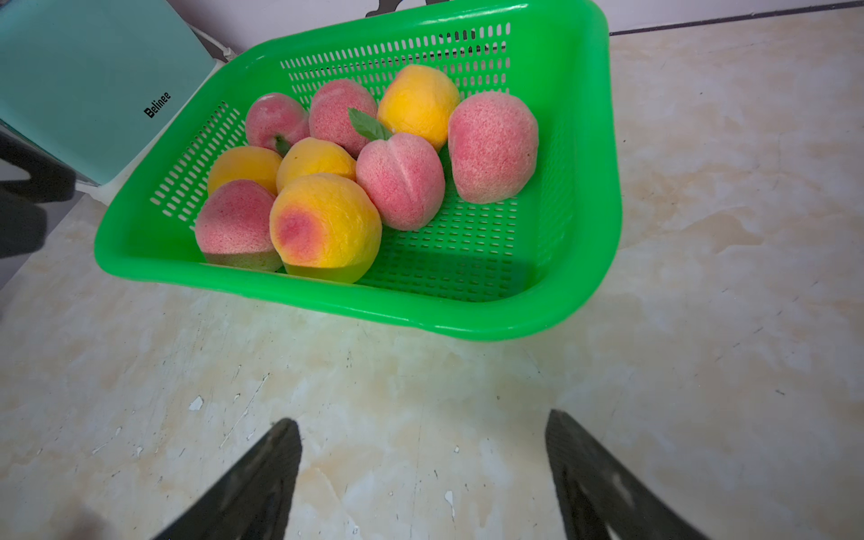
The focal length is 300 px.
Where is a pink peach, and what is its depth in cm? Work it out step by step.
Location: (400, 171)
Endpoints: (379, 140), (430, 219)
Size in the image = sqrt((430 - 379)^2 + (219 - 140)^2) = 94 px
Real size: about 7.1 cm
Distance = focal length * real size / size in the image = 300 * 7.1 / 94 = 22.7 cm
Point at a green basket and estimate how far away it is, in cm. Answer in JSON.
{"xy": [502, 267], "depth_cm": 24.3}
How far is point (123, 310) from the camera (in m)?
0.337
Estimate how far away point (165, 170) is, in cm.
27.9
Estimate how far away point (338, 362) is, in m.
0.246
